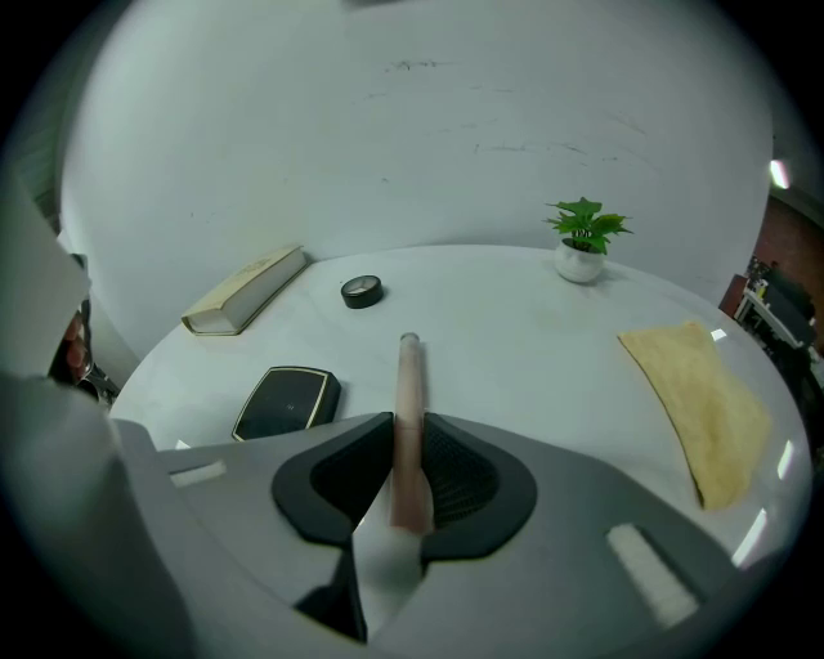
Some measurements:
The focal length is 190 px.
How far away does the slim pink makeup tube sit from the point where this was shot? Answer: Approx. 113 mm.
Depth-wise, which is further back, the tan book or the black square compact? Answer: The tan book.
To pick up the small round eyeshadow pot, how wide is it across? Answer: Approx. 47 mm.
What distance is the small green plant from the camera at? Answer: Approx. 153 mm.
